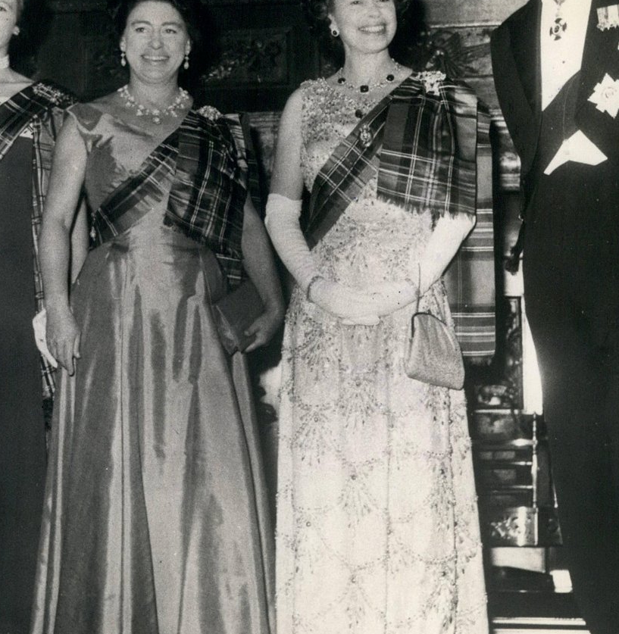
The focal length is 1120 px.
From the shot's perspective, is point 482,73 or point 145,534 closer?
point 145,534

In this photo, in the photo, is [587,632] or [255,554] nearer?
[255,554]

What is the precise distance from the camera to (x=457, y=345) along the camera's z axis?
99.4 inches

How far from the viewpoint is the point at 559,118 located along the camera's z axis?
2341mm

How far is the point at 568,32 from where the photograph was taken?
2.38m

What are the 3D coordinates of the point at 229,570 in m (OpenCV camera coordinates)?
(-0.18, 0.58, 2.57)

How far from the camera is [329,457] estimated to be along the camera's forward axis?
2539mm

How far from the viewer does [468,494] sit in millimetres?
2537

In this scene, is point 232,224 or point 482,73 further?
point 482,73

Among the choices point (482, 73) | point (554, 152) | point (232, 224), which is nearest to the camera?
point (554, 152)

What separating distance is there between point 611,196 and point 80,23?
219 cm

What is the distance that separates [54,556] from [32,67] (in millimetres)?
1838

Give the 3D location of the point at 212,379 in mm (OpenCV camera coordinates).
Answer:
(-227, 145, 2627)

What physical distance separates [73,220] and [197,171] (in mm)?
339

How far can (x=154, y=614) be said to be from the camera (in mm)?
2546

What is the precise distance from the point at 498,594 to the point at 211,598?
121 cm

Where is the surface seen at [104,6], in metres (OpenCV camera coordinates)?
(-0.69, -1.04, 3.74)

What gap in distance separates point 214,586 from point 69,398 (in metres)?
0.56

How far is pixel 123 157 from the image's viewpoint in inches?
107

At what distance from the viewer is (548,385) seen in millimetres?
2348

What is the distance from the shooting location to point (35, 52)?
3.78 m

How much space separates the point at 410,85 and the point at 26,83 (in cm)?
109

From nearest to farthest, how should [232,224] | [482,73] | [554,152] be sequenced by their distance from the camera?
1. [554,152]
2. [232,224]
3. [482,73]
